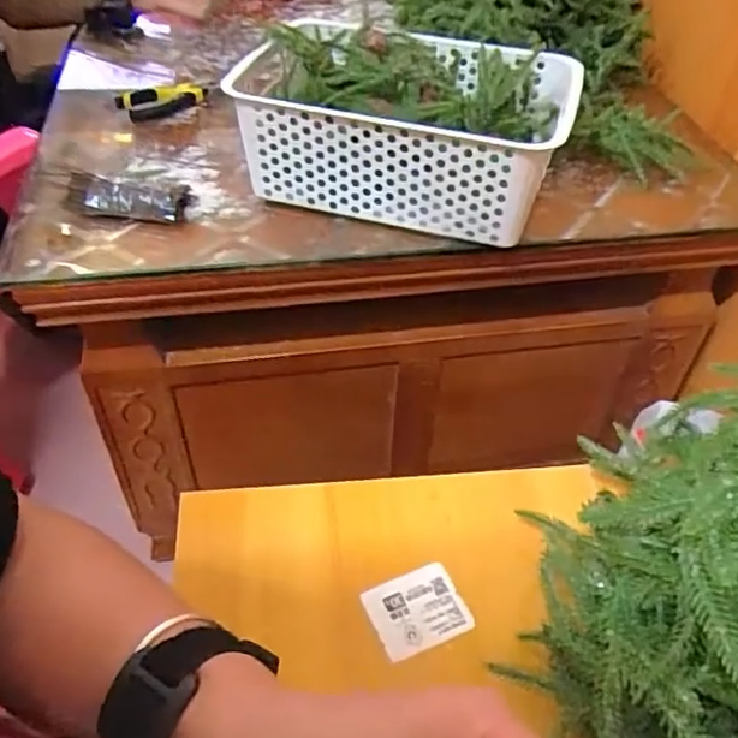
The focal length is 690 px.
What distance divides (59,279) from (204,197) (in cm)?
16.7

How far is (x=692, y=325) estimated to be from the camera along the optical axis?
870 mm

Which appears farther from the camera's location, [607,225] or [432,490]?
[607,225]

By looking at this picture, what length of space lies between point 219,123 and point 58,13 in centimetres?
41.7

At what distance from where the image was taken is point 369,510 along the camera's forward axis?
485 mm

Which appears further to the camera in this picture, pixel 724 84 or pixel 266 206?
pixel 724 84

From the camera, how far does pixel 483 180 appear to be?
602mm

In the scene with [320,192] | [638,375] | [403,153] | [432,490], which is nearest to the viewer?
[432,490]

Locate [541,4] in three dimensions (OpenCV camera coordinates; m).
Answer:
(0.226, -0.477, 0.904)

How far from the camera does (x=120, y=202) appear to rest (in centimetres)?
67.5

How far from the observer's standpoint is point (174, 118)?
0.849m

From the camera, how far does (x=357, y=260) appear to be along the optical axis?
0.648 m

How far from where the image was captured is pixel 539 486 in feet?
1.641

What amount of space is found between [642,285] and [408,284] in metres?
0.301

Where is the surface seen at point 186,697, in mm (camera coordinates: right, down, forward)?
(-60, 109, 229)

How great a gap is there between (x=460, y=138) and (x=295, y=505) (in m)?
0.332

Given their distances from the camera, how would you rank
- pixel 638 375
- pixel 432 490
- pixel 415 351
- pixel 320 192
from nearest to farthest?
pixel 432 490
pixel 320 192
pixel 415 351
pixel 638 375

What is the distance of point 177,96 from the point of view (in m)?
0.863

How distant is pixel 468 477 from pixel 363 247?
0.879 ft

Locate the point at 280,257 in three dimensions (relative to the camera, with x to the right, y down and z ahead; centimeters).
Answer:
(-8.2, -10.3, 64.1)

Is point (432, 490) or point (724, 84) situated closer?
point (432, 490)

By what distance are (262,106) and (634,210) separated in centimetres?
39.1

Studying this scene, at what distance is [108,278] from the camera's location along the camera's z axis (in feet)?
2.043
